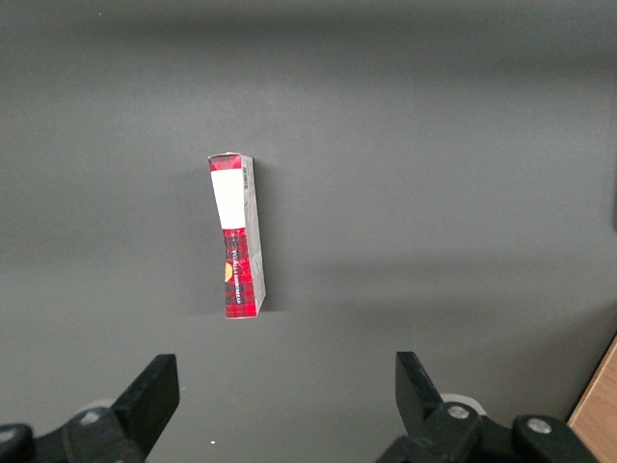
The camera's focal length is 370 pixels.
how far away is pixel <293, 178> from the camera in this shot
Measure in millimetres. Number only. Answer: 517
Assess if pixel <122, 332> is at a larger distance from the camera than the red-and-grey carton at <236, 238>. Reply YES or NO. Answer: YES
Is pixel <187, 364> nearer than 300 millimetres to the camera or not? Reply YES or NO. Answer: NO
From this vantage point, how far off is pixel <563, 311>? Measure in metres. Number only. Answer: 0.556
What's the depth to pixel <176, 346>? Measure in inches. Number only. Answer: 22.9
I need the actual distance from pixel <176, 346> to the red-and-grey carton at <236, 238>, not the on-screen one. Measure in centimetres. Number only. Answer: 23.2
